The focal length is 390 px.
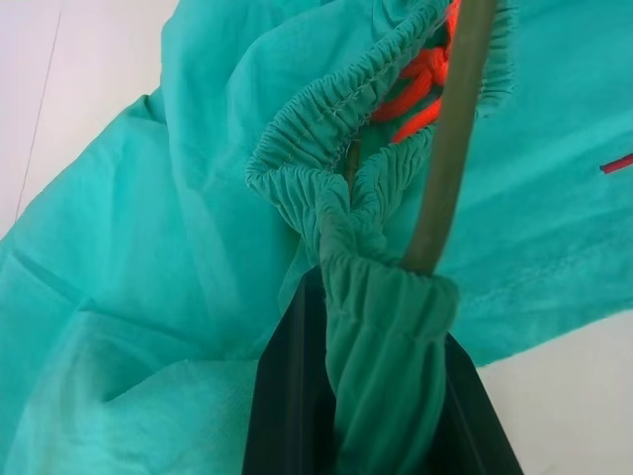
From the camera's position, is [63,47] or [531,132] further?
[63,47]

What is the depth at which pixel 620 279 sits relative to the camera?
0.387 feet

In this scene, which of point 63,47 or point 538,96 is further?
point 63,47

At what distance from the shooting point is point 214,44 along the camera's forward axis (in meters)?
0.140

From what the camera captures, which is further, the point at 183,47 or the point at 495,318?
the point at 183,47

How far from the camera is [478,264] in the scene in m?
0.116

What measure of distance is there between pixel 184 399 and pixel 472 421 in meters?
0.066

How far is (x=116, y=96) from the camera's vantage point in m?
0.212

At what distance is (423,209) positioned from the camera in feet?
0.205

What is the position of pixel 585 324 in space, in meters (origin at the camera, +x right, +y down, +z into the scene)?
(0.084, 0.027, 0.120)

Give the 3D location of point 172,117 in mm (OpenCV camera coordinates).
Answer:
(-51, -44, 139)

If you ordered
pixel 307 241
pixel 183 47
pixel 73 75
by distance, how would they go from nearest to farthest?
pixel 307 241 < pixel 183 47 < pixel 73 75

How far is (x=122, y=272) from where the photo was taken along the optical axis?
139 millimetres

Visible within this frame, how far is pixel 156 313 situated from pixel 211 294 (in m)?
0.023

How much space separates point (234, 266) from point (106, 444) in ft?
0.182

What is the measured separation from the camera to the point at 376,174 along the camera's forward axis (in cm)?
9.9

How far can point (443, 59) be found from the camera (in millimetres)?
116

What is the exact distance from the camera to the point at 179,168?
131 mm

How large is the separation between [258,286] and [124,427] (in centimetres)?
4.9

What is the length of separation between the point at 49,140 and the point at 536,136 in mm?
244

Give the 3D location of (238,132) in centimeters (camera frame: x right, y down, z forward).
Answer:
(-2.5, -3.5, 12.6)

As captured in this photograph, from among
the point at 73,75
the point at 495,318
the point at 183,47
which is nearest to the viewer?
the point at 495,318

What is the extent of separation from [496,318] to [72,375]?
4.97 inches
